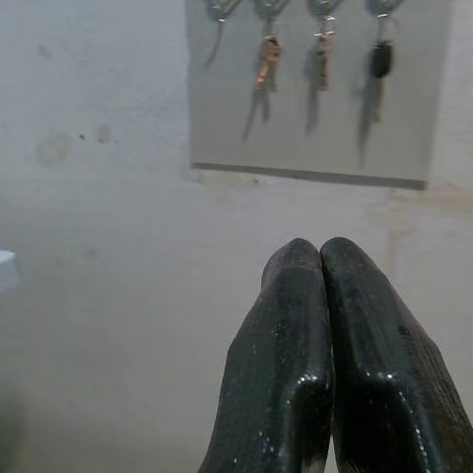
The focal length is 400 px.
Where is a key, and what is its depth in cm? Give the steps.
Location: (382, 54)
Endpoints: (376, 121), (383, 41)
Size in pixels = √((383 - 376)² + (121 - 41)²) = 80 px
True size ≈ 7.9 cm
Distance from the camera = focal length × true size / size in pixels = 400 × 7.9 / 80 = 39.5 cm
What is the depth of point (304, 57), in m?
0.434
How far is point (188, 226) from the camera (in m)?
0.559
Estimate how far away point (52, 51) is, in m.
0.556
